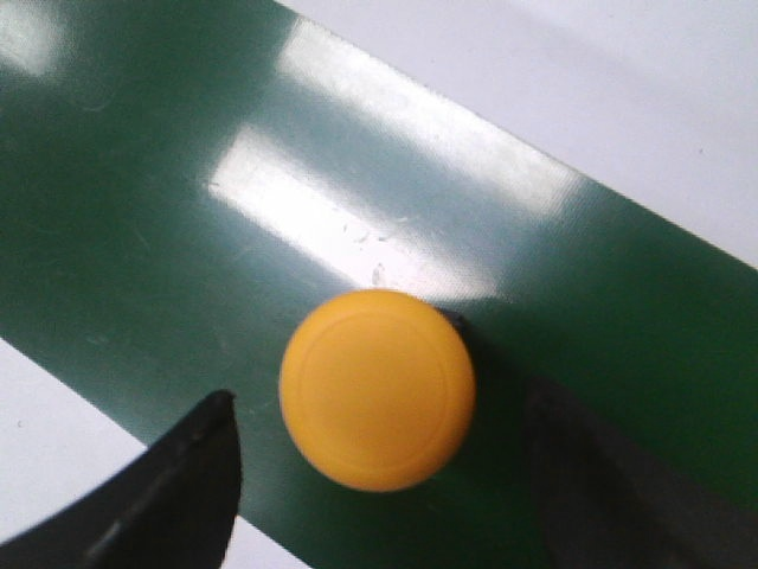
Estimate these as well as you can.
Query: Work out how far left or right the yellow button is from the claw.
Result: 0.2 cm left.
